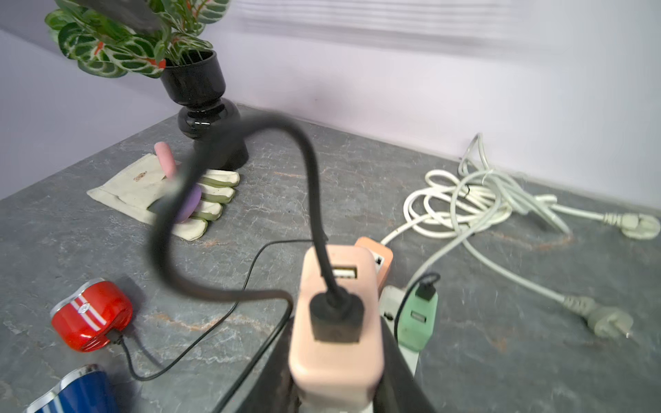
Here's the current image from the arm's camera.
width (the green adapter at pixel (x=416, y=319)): 2.6 cm.
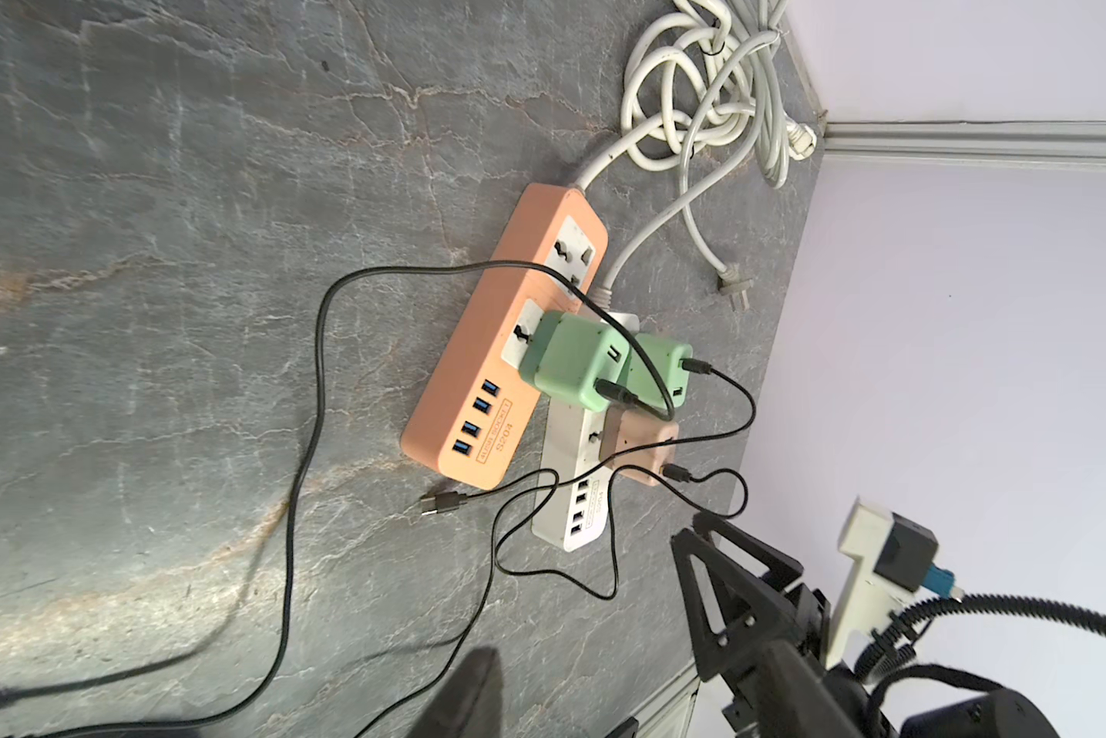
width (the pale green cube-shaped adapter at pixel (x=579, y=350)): 5.1 cm.
